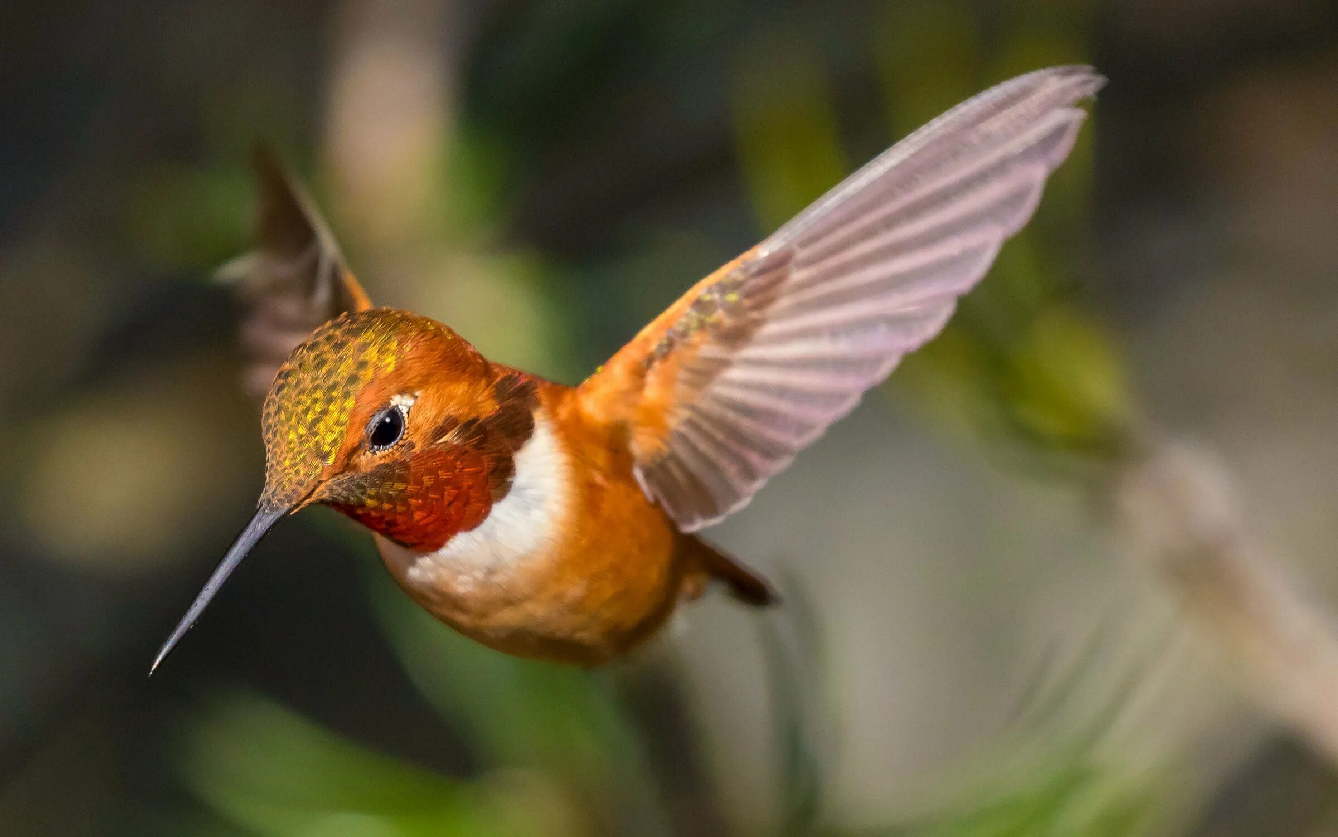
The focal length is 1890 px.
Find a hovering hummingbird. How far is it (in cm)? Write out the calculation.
Pixel: (636, 428)
Endpoints: (154, 662), (1097, 87)
Size in the image = √((1097 - 154)² + (662 - 87)²) = 1104 px
True size ≈ 7.3 cm
Depth = focal length × true size / size in the image = 1890 × 7.3 / 1104 = 12.5 cm
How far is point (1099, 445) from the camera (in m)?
0.190
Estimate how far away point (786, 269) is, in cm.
12.5
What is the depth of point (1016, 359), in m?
0.185
